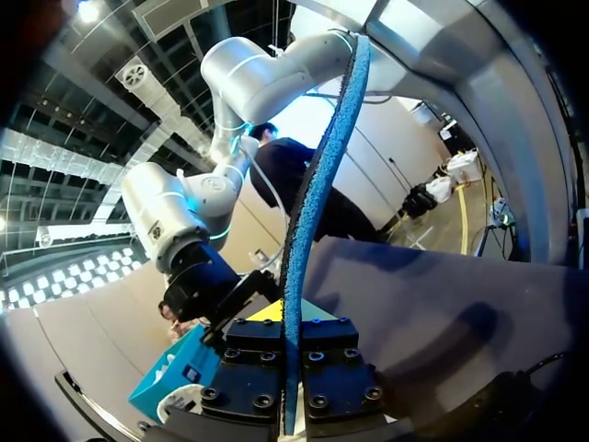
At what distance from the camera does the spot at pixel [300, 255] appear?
Roughly 0.069 meters.
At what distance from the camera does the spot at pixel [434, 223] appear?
Roughly 1.528 meters.
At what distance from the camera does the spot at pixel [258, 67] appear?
Roughly 0.240 meters.
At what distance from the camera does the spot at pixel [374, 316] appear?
Roughly 0.282 meters.
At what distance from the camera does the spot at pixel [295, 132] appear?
Roughly 1.581 meters.
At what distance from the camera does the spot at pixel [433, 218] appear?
Roughly 1.597 meters.
